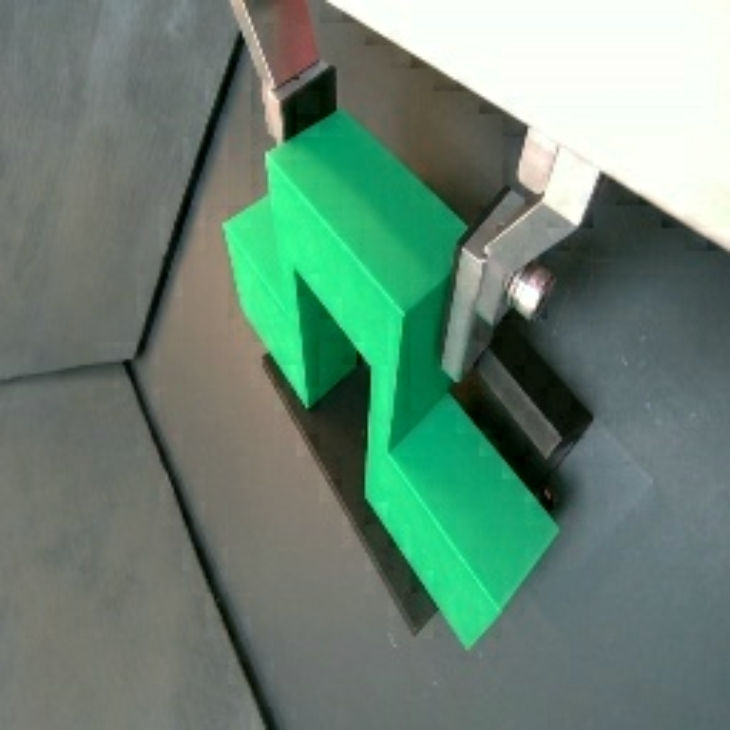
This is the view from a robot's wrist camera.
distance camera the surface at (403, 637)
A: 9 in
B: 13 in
A: 9 in
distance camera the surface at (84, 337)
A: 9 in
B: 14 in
B: 14 in
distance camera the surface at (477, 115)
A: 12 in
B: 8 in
B: 8 in
